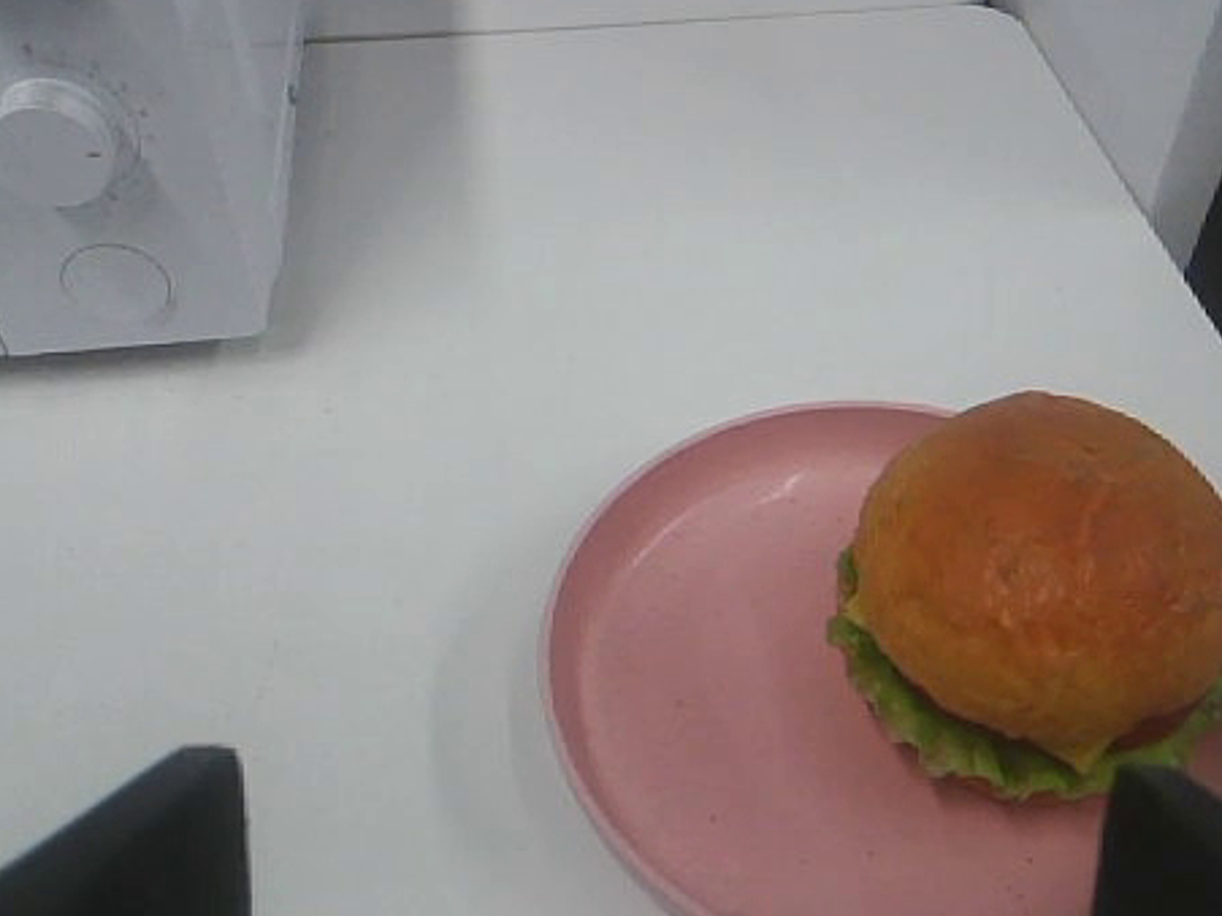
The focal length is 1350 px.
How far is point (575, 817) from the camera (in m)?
0.374
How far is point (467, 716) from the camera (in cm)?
39.6
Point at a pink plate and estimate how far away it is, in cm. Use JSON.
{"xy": [713, 741], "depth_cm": 38.3}
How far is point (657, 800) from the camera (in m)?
0.370
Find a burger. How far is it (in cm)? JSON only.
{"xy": [1044, 589], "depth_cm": 31.4}
